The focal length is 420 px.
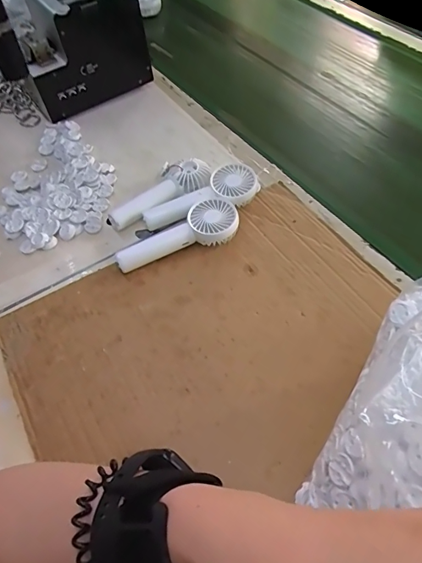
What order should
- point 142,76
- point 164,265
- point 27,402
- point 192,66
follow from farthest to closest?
point 192,66, point 142,76, point 164,265, point 27,402

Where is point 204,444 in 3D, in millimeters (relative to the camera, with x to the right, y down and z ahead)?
(-6, 140, 362)

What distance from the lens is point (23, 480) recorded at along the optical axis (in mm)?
272

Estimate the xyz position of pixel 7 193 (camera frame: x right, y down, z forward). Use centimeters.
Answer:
(-26.5, -11.4, 54.6)

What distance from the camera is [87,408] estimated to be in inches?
14.91

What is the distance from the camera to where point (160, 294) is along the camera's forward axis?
0.449 m

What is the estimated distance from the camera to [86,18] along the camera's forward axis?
561mm

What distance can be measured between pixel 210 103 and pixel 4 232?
37.0 centimetres

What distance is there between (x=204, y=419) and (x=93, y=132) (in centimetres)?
45.6

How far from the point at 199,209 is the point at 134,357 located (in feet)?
0.603

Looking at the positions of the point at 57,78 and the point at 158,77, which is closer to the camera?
the point at 57,78

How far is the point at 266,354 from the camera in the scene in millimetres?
405

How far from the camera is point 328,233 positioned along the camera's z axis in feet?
1.604

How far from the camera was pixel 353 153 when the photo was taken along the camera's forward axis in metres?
0.606

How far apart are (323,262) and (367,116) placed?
302 millimetres

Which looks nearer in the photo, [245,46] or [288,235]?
[288,235]

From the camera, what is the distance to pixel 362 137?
1.991 feet

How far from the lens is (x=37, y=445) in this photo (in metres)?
0.366

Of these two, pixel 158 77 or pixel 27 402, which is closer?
pixel 27 402

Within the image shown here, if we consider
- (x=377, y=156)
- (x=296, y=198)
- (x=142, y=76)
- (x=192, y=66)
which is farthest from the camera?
(x=192, y=66)

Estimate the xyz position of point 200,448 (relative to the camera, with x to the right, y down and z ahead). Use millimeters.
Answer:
(-8, 143, 360)

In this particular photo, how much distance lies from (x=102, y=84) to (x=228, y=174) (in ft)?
0.920

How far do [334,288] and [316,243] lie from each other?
64 mm
